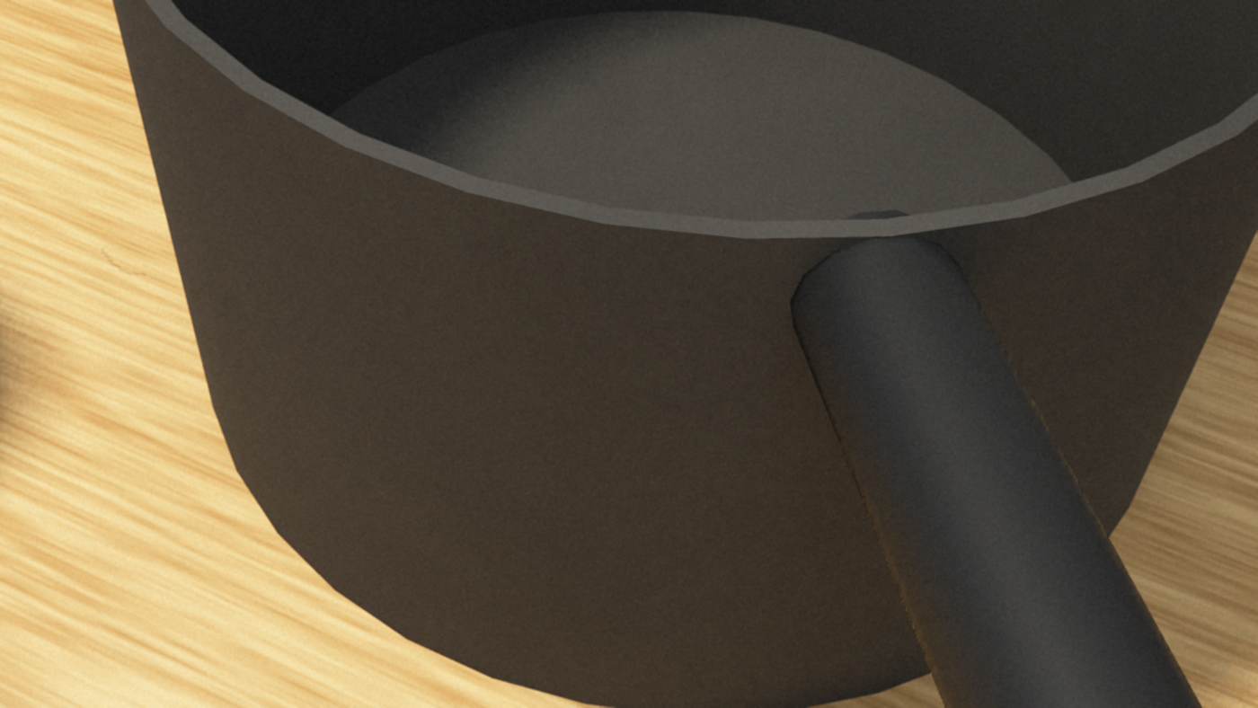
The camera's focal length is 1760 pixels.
**Estimate the depth separation of the surface at (874, 575) relative to the surface at (840, 363).
[a] 70 millimeters [b] 44 millimeters [c] 179 millimeters [d] 112 millimeters**
a

**closer one? the surface at (945, 73) / the surface at (100, 518)
[a] the surface at (100, 518) [b] the surface at (945, 73)**
a

**I need to know: is the surface at (1205, 583) nearer the camera than the surface at (583, 233) is?
[a] No [b] Yes**
a

**How far do you reckon the surface at (100, 518) is from the surface at (840, 363)?
[a] 171 millimeters [b] 277 millimeters**
a

**If I'm looking through this camera, how far away is the surface at (296, 429)?
[a] 1339 millimeters [b] 614 millimeters [c] 129 millimeters [d] 282 millimeters**
d

**Give an estimate of the distance between the surface at (583, 233) and the surface at (874, 575).
[a] 156 millimeters [b] 88 millimeters**
b

